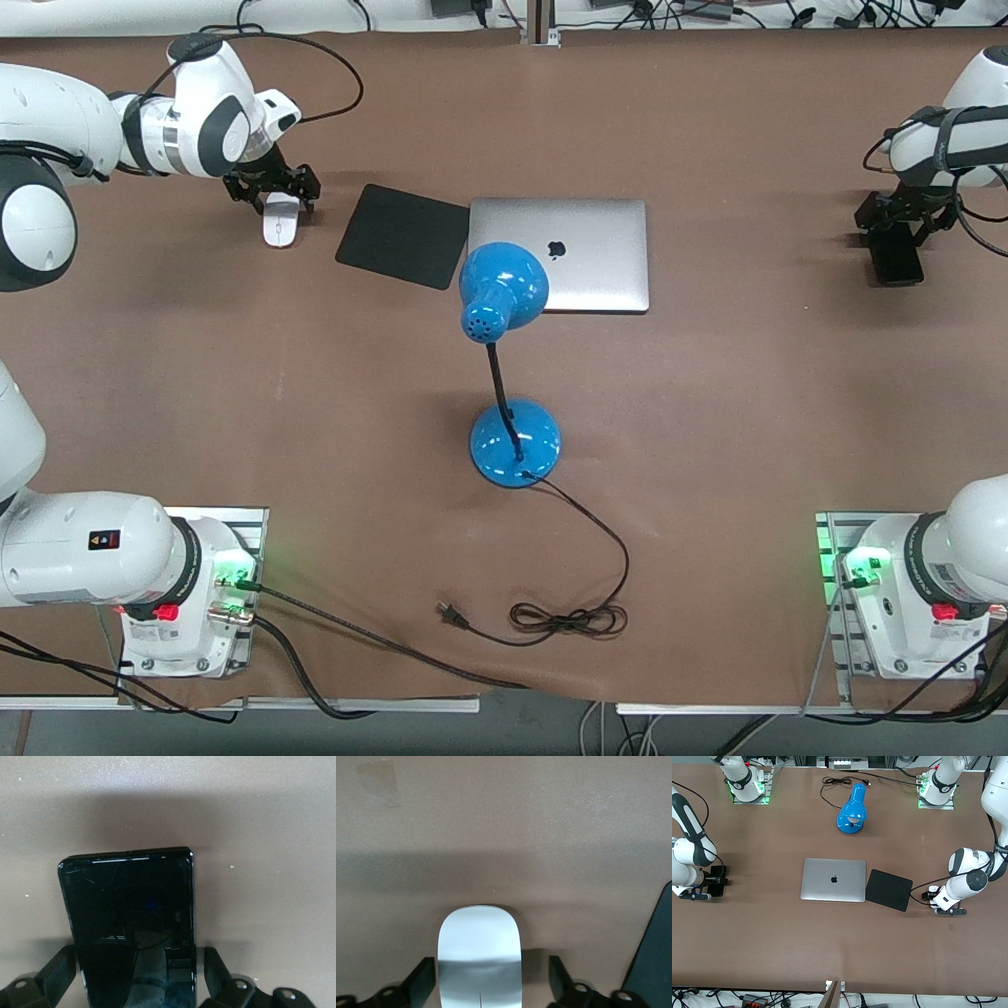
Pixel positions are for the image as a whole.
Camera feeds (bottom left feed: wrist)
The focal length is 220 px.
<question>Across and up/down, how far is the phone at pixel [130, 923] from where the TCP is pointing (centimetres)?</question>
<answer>0.4 centimetres left / 3.6 centimetres up.</answer>
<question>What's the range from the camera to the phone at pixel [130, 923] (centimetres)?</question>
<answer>12.2 centimetres.</answer>
